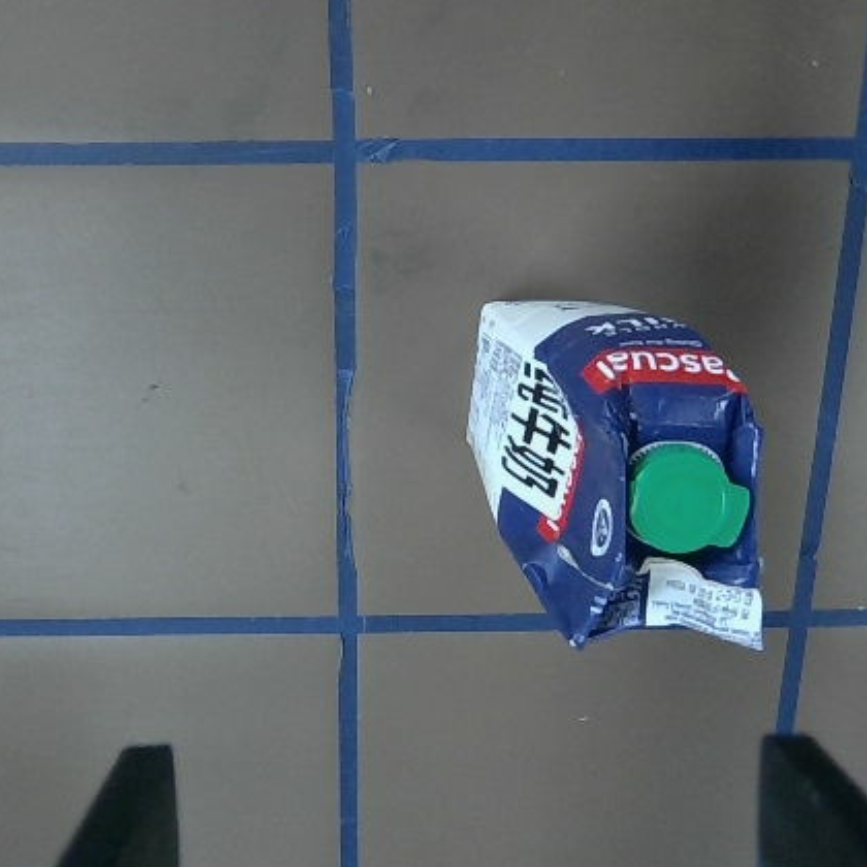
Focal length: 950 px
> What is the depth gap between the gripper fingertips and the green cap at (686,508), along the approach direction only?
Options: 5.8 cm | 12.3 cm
12.3 cm
